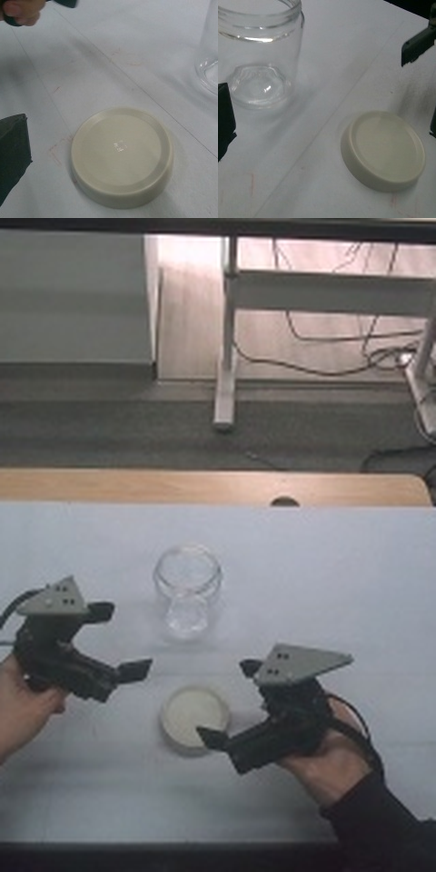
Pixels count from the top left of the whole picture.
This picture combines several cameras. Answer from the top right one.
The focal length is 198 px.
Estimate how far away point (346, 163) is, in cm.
19.3
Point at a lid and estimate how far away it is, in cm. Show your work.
Position in the image: (383, 150)
Opposite edges: (353, 122), (414, 182)
Apparent size = sqrt((414 - 353)^2 + (182 - 122)^2) = 86 px
Physical size: about 7.8 cm
Depth = focal length * physical size / apparent size = 198 * 7.8 / 86 = 18.0 cm
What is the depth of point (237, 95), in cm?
20.6
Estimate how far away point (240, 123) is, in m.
0.20
